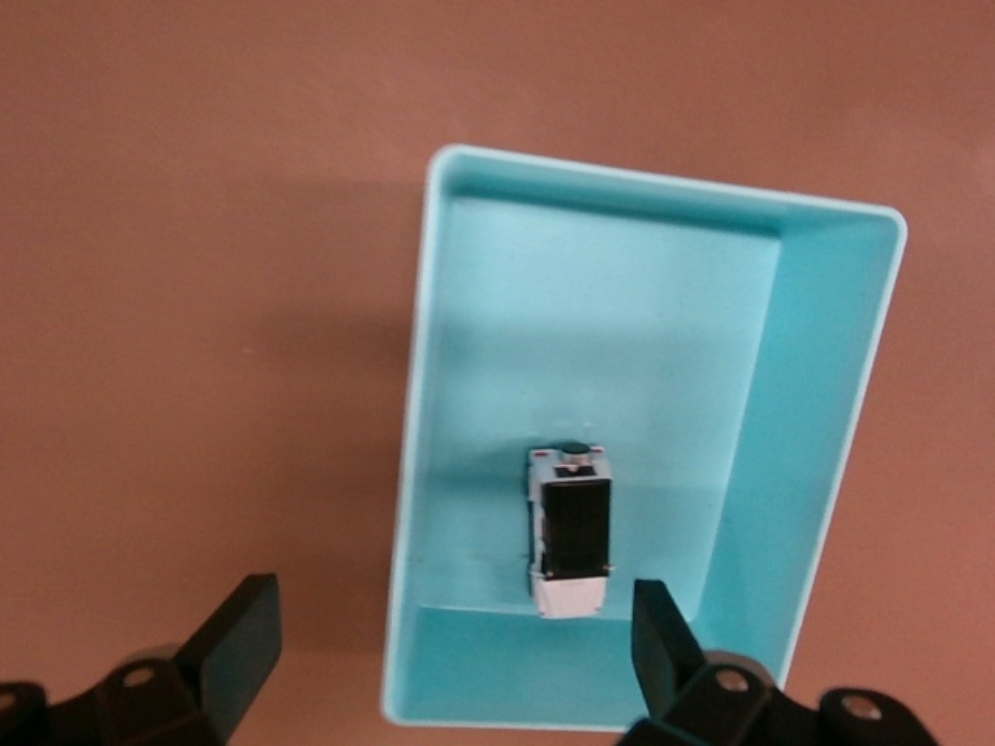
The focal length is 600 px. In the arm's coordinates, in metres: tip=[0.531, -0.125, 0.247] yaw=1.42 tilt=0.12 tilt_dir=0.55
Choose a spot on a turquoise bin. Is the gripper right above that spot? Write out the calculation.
Turquoise bin: at (425, 389)
Going straight down, the gripper lands at: (454, 389)
Error right in the picture ≈ -0.016 m
Error up in the picture ≈ 0.017 m
Picture right, in the arm's axes = (cos(yaw), sin(yaw)) = (cos(1.42), sin(1.42)) = (0.150, 0.989)
Picture up, in the arm's axes = (-sin(yaw), cos(yaw)) = (-0.989, 0.150)
Move = error right × picture right + error up × picture up = -0.016 × (0.150, 0.989) + 0.017 × (-0.989, 0.150) = (-0.019, -0.013) m
New position = tip + move = (0.531, -0.125) + (-0.019, -0.013) = (0.512, -0.138) m
Length of the move = √((-0.019)² + (-0.013)²) = 0.023 m
Lined up (within 0.02 m)? 0.023 ≥ 0.02, so no
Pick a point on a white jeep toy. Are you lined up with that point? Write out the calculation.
White jeep toy: at (569, 532)
Going straight down, the gripper lands at: (454, 389)
Error right in the picture ≈ 0.070 m
Error up in the picture ≈ -0.082 m
Picture right, in the arm's axes = (cos(yaw), sin(yaw)) = (cos(1.42), sin(1.42)) = (0.150, 0.989)
Picture up, in the arm's axes = (-sin(yaw), cos(yaw)) = (-0.989, 0.150)
Move = error right × picture right + error up × picture up = 0.070 × (0.150, 0.989) + (-0.082) × (-0.989, 0.150) = (0.092, 0.057) m
New position = tip + move = (0.531, -0.125) + (0.092, 0.057) = (0.623, -0.068) m
Length of the move = √(0.092² + 0.057²) = 0.108 m
Lined up (within 0.02 m)? 0.108 ≥ 0.02, so no
